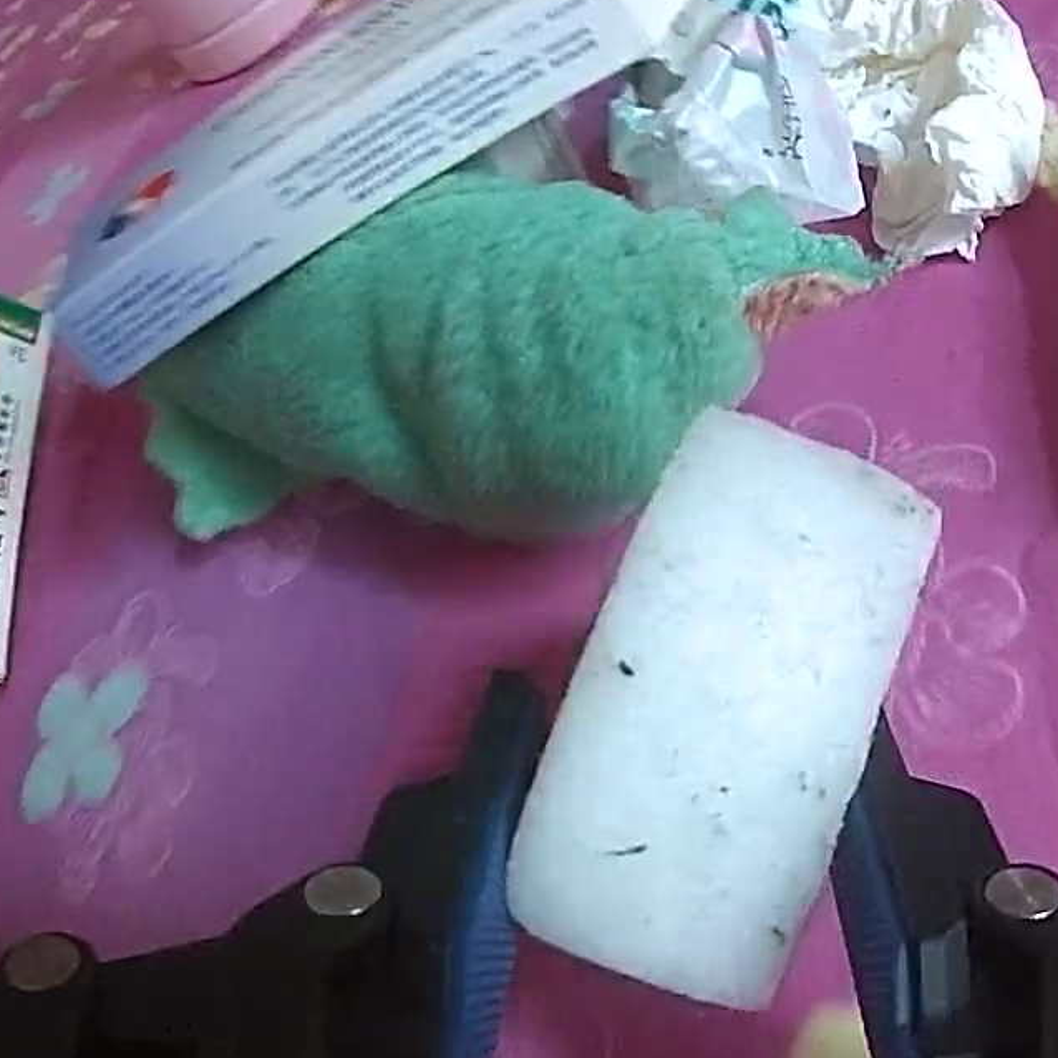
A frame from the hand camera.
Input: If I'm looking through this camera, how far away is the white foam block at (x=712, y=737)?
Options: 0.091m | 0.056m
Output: 0.091m
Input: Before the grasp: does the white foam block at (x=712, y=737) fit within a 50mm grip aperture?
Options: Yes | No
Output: Yes
